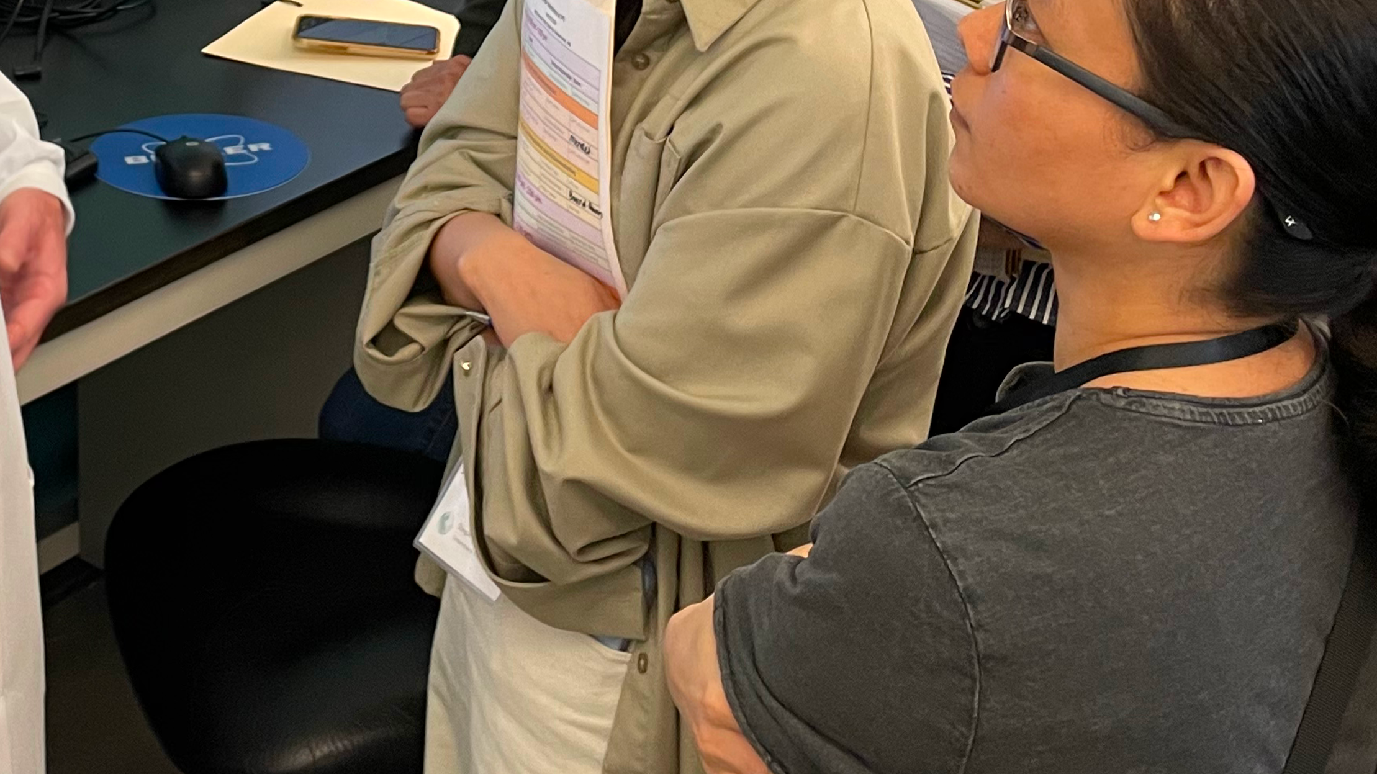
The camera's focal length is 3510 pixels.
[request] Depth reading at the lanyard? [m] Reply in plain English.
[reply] Roughly 1.65 metres from the viewpoint.
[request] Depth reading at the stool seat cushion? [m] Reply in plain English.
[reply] Roughly 2.44 metres from the viewpoint.
